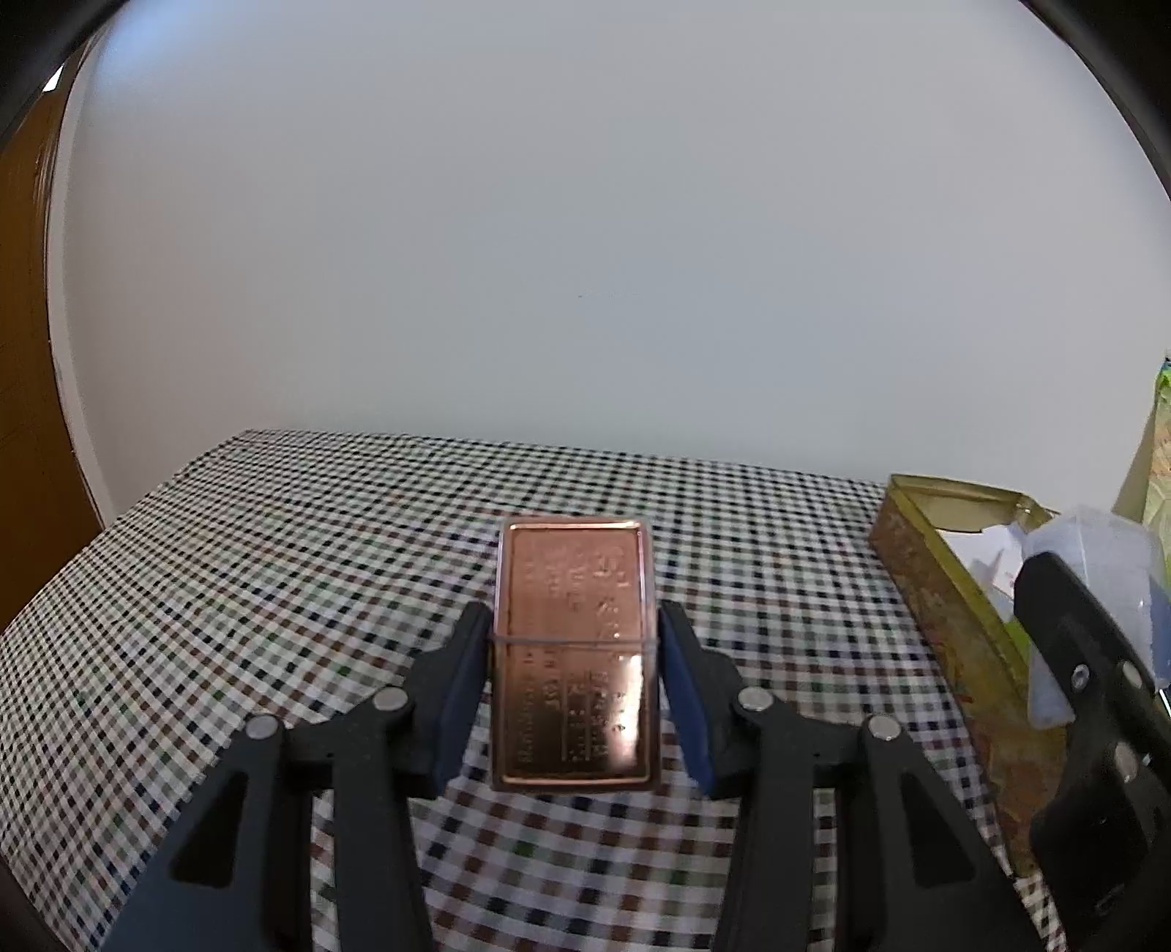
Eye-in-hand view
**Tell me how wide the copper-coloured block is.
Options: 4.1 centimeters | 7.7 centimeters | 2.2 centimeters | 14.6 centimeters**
4.1 centimeters

